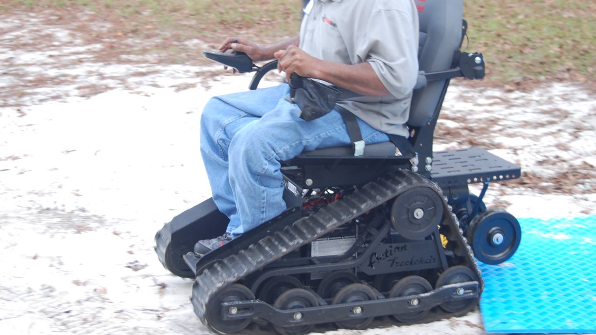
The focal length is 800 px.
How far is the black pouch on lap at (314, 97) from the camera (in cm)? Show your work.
Opposite edges: (288, 83), (337, 100)
Physical span ≈ 21.2 cm
Apparent span = √((337 − 288)² + (100 − 83)²) = 52 px
Depth = focal length × physical span / apparent span = 800 × 21.2 / 52 = 326.2 cm
